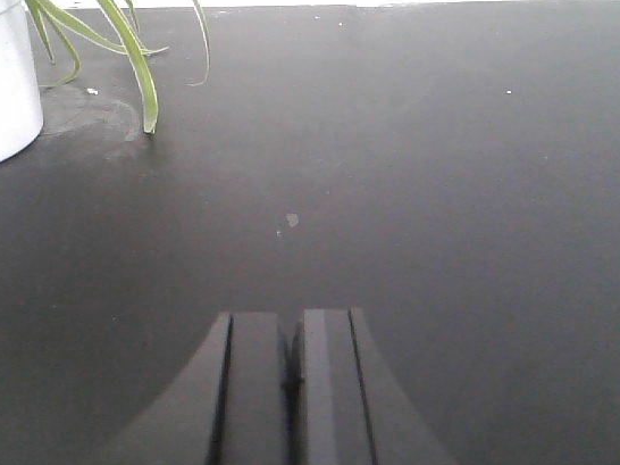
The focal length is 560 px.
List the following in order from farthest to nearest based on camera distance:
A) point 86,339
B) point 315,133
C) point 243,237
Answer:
point 315,133 > point 243,237 > point 86,339

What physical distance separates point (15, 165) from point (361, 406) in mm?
420

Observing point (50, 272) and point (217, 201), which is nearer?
point (50, 272)

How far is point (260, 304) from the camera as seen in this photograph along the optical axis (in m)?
0.312

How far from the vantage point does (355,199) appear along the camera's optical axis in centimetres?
39.0

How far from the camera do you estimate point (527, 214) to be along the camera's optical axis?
375mm

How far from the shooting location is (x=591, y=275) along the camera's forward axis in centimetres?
33.0

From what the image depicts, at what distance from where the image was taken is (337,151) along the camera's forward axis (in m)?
0.441

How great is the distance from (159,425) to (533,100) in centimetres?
50.0

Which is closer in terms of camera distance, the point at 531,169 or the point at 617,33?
the point at 531,169

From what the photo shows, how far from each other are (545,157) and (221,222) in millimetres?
249

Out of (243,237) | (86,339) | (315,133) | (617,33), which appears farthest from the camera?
(617,33)

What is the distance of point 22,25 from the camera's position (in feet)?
1.354

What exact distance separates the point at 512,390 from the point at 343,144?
240mm

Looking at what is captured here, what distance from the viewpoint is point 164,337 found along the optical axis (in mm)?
292

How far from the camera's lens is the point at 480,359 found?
28.2cm

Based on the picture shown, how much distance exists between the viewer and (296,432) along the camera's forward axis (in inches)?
3.48

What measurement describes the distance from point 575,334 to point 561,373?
29 mm

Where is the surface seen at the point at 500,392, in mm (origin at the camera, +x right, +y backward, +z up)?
(87, -267, -73)

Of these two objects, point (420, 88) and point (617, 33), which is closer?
point (420, 88)

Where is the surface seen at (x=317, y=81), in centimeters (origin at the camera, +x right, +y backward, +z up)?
(0.7, -54.9, 15.0)

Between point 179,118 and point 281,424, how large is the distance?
1.435ft

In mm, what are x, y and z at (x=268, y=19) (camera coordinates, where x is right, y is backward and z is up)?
(-52, -692, 267)
